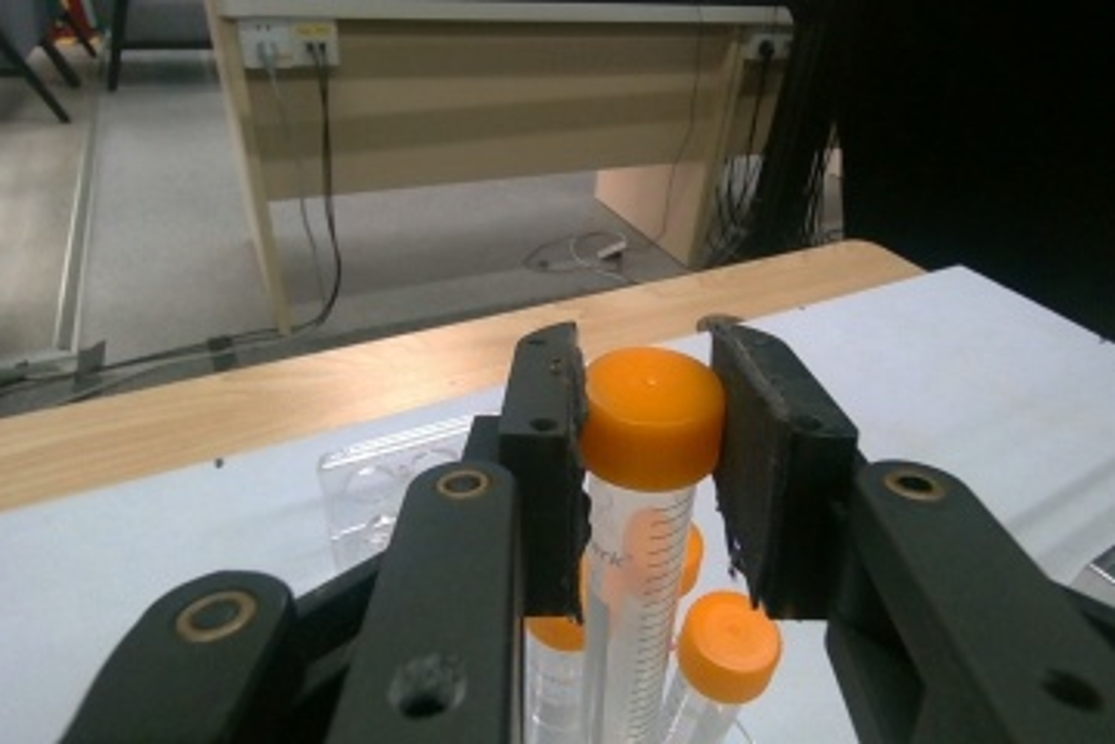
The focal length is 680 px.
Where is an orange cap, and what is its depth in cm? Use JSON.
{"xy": [729, 646], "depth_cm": 13.9}
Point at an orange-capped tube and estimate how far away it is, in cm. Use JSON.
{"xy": [651, 438], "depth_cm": 9.5}
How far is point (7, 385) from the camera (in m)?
1.354
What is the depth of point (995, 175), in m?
1.125
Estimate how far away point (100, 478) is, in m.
0.340
